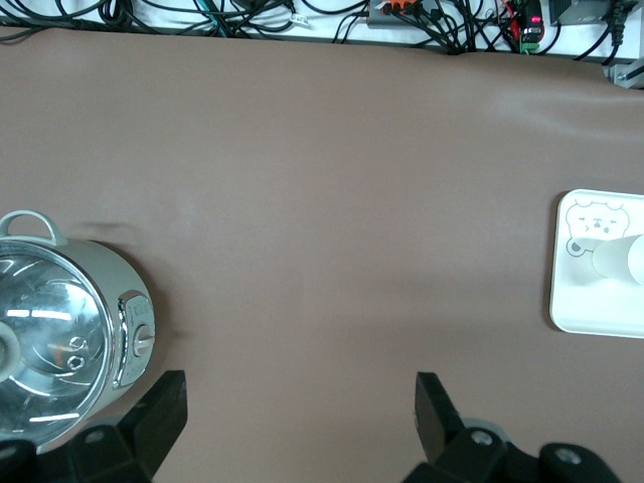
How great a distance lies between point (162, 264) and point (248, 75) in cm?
31.4

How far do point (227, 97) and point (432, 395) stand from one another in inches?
22.40

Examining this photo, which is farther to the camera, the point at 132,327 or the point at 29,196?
the point at 29,196

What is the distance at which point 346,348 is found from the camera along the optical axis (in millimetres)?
590

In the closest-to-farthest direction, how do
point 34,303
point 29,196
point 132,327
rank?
1. point 132,327
2. point 34,303
3. point 29,196

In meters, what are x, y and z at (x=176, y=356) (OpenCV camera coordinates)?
(-0.223, 0.166, 0.583)

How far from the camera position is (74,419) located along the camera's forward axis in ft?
1.522

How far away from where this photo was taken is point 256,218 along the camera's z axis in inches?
23.23

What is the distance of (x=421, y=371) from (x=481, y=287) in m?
0.160

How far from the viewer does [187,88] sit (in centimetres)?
59.0

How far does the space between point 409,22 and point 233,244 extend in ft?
1.384

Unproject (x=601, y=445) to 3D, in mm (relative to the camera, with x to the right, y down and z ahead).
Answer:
(427, 309, 599)

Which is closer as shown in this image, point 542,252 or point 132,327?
point 132,327

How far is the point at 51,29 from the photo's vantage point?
58.5cm

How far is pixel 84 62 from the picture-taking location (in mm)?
585

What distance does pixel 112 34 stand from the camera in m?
0.588

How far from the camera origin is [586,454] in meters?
0.096

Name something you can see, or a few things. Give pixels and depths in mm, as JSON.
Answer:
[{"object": "tray", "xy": [594, 308], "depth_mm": 601}, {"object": "cup", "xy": [628, 261], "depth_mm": 520}]
